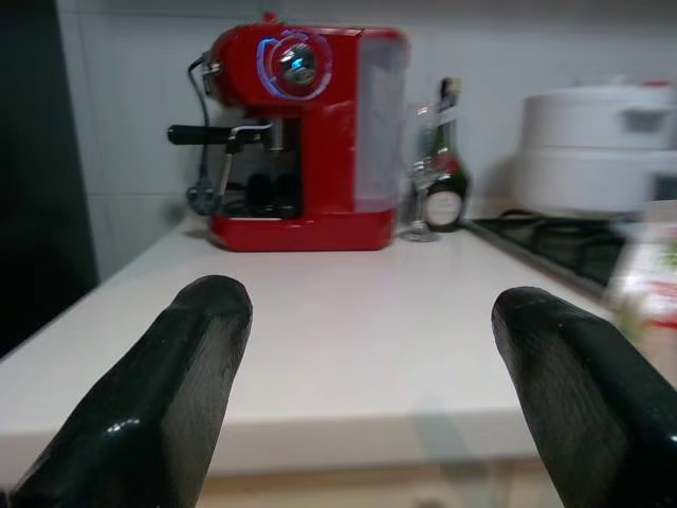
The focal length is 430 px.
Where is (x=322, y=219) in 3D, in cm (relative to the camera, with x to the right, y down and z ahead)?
(-2.5, -4.3, 55.7)

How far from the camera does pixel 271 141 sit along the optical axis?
0.59 meters

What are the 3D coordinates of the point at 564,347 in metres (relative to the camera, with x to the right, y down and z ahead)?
(0.038, 0.016, 0.073)

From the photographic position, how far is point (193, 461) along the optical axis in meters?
0.07

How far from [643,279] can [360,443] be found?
0.21m

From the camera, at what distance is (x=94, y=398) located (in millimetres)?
61

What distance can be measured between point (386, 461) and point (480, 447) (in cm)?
5.5

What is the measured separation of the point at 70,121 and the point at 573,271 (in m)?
0.75

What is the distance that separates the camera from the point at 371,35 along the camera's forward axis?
511mm

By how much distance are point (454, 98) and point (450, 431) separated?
21.89 inches

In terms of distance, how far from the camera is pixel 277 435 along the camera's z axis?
0.23 meters

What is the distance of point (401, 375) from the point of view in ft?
0.90

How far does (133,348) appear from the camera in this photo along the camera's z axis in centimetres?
6.9

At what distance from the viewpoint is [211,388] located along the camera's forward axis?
0.252 ft

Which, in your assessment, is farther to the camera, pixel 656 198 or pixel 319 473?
pixel 656 198

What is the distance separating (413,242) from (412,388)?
0.39 meters

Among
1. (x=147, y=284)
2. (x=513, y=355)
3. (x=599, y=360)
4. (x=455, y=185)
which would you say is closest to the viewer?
(x=599, y=360)

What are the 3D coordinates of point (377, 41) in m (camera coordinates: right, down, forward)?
(0.043, -0.254, 0.515)

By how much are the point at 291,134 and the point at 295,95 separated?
7.9cm

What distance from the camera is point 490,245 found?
62.1 cm

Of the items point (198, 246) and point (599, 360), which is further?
point (198, 246)

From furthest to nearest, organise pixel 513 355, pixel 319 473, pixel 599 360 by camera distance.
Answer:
1. pixel 319 473
2. pixel 513 355
3. pixel 599 360

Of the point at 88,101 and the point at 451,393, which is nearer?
the point at 451,393
